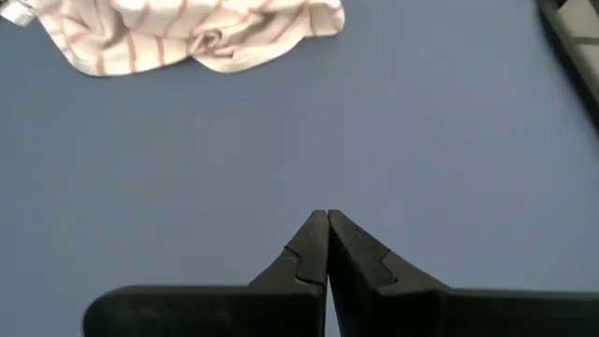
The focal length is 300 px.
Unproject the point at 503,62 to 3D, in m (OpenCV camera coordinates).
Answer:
(0.264, -0.140, 0.392)

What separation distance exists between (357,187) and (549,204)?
197 mm

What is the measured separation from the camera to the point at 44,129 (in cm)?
29.6

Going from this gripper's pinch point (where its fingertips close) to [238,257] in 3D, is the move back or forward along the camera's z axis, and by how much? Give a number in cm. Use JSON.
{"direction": "forward", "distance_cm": 14.9}

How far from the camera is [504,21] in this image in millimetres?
429

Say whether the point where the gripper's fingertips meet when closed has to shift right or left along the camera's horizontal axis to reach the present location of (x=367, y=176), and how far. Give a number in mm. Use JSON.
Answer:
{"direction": "right", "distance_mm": 56}

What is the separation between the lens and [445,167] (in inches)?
12.38

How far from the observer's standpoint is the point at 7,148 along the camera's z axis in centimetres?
28.3

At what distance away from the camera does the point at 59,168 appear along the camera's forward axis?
0.915 feet

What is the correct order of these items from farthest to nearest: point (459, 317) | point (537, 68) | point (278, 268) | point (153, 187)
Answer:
point (537, 68) > point (153, 187) > point (278, 268) > point (459, 317)

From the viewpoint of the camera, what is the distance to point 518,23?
429 millimetres

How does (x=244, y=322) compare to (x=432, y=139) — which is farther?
(x=432, y=139)

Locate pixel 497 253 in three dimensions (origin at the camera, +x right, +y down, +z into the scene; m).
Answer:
(0.181, 0.077, 0.276)

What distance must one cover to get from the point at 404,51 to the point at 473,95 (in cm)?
9.9

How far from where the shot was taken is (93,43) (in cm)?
33.7

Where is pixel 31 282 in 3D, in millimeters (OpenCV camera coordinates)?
(-211, 88, 236)

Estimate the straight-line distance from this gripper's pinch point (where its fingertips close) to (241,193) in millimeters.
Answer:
187

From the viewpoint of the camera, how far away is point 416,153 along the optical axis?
1.047 ft

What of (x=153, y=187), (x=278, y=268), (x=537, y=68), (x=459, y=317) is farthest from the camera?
(x=537, y=68)

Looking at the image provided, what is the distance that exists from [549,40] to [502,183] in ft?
0.861

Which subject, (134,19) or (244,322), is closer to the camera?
(244,322)

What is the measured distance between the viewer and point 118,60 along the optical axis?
336 millimetres

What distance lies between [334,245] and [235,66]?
311 mm

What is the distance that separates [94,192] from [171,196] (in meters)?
0.069

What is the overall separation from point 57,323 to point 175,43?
292mm

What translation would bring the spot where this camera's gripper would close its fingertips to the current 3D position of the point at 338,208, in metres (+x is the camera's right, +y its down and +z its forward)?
(0.025, 0.018, 0.176)

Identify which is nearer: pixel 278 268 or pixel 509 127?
pixel 278 268
